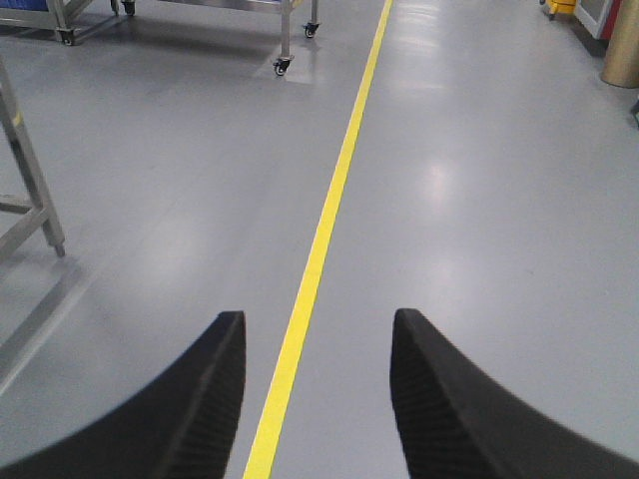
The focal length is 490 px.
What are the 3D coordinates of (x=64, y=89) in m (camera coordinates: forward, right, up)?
(2.640, -1.350, 0.716)

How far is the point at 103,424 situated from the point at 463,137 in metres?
2.51

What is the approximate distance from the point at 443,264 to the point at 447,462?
5.404 feet

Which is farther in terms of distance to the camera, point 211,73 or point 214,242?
point 211,73

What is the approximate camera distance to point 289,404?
4.032 feet

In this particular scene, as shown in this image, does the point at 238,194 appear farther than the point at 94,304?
Yes

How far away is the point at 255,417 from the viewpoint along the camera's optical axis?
1.20 metres

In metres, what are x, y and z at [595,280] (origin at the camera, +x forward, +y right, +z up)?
(1.651, 0.918, -0.190)

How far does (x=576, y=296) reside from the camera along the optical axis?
158.6 cm

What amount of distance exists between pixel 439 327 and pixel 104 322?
0.96m

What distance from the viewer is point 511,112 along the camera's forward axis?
2.69 metres

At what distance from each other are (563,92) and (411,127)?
1.12 meters

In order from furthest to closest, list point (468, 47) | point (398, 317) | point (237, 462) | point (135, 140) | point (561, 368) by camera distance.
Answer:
point (468, 47) → point (135, 140) → point (561, 368) → point (237, 462) → point (398, 317)

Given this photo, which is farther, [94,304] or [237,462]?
[94,304]

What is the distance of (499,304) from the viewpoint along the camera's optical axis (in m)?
1.54

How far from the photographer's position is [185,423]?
0.07 metres

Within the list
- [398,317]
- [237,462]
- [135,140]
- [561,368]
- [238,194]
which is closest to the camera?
[398,317]

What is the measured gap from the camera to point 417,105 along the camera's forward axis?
2697 millimetres

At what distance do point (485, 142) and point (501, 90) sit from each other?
0.70 meters

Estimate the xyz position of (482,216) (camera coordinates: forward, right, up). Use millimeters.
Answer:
(1910, 632, 30)

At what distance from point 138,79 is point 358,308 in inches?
80.23

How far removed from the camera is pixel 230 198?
1919mm

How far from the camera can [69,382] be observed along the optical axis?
1250 mm
